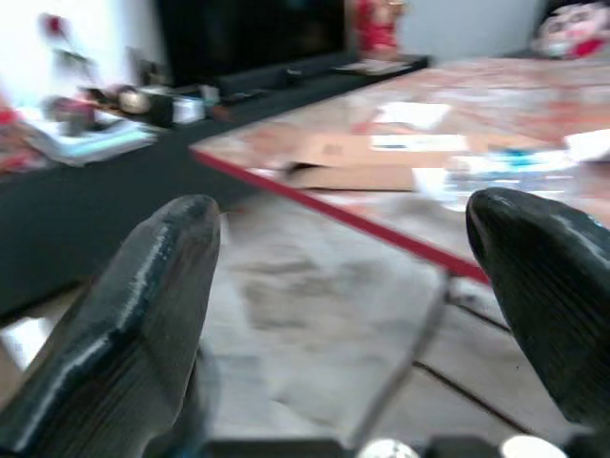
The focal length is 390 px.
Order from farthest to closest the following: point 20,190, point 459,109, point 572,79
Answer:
point 20,190 > point 572,79 > point 459,109

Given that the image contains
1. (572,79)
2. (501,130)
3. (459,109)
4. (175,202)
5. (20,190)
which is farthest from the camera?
(20,190)

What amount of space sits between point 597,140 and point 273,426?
847 mm

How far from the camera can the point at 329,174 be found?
43.3 cm

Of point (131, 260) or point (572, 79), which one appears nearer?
point (131, 260)

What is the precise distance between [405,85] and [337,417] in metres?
0.777

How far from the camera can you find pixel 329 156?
0.466 m

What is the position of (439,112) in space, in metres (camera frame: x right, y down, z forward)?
(0.223, -0.181, 0.624)

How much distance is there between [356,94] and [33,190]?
0.825 meters

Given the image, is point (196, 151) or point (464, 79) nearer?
point (196, 151)

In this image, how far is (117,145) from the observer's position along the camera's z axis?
1047 mm

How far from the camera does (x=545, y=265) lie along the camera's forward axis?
0.070m

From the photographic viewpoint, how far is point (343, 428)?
0.892 metres

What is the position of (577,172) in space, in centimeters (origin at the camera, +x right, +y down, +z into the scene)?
(29.1, -5.5, 40.7)

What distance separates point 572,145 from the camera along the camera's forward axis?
449mm

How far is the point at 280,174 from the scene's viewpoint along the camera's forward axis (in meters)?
0.477

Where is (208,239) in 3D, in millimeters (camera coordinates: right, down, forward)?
(-21, 3, 87)

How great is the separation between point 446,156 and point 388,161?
2.63 inches

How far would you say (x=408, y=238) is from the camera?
0.339m

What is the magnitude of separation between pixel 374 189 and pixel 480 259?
32.1cm

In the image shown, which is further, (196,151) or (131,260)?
(196,151)

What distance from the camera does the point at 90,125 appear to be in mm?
1054
